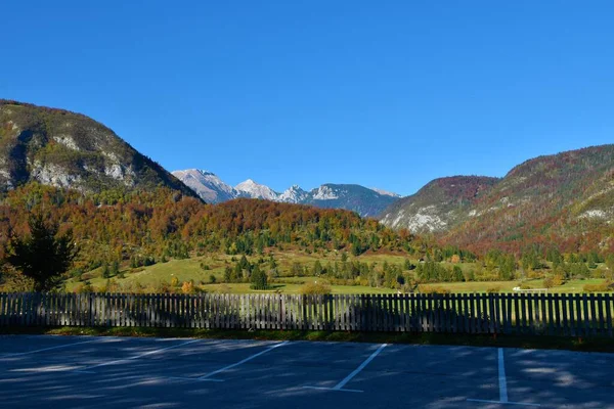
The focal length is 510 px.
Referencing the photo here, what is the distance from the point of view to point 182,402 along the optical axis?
8586 mm

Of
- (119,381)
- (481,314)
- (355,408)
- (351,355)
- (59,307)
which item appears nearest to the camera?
(355,408)

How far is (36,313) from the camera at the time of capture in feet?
66.6

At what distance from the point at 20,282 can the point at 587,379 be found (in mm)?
38849

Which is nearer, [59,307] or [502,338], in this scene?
[502,338]

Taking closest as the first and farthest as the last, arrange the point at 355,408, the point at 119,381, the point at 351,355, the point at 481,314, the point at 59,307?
the point at 355,408 < the point at 119,381 < the point at 351,355 < the point at 481,314 < the point at 59,307

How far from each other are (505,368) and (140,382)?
7724 millimetres

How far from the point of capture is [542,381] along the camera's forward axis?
9805 mm

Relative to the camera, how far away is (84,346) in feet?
50.5

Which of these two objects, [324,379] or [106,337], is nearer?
[324,379]

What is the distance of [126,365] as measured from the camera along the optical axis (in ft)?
39.6

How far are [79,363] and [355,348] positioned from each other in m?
7.21

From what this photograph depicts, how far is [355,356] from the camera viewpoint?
13016mm

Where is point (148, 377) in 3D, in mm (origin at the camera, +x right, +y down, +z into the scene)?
(-3314, 3635, 10625)

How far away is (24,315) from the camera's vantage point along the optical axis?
2034 centimetres

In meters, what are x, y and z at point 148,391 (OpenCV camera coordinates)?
(-2.94, 3.47, 9.41)

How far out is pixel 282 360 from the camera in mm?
12547

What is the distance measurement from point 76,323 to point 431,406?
16202 mm

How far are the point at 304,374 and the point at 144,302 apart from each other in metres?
10.9

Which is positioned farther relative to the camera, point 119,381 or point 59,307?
point 59,307

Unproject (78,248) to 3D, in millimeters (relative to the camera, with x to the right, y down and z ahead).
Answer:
(-13041, 2538, 28906)

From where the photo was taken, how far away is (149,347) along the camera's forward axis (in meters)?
15.0

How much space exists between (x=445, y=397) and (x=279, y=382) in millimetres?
3193
